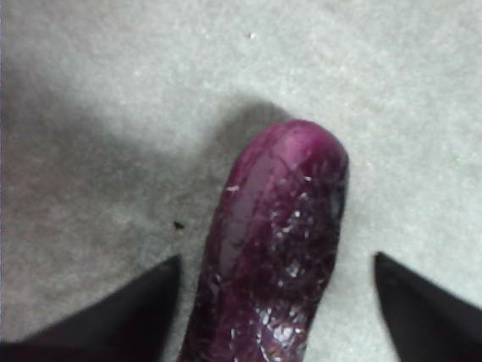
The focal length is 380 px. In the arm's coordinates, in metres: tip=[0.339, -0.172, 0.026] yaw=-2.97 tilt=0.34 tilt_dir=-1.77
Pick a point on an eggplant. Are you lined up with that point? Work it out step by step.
Eggplant: at (271, 254)
Where the gripper would land: (277, 265)
Offset right in the image ≈ -0.005 m
Offset up in the image ≈ 0.008 m
Image right, in the arm's axes = (cos(yaw), sin(yaw)) = (cos(-2.97), sin(-2.97)) = (-0.985, -0.171)
Image up, in the arm's axes = (-sin(yaw), cos(yaw)) = (0.171, -0.985)
Move = offset right × image right + offset up × image up = -0.005 × (-0.985, -0.171) + 0.008 × (0.171, -0.985) = (0.006, -0.007) m
New position = tip + move = (0.339, -0.172) + (0.006, -0.007) = (0.345, -0.179) m
Length of the move = √(0.006² + (-0.007)²) = 0.009 m
Lined up (within 0.02 m)? 0.009 < 0.02, so yes
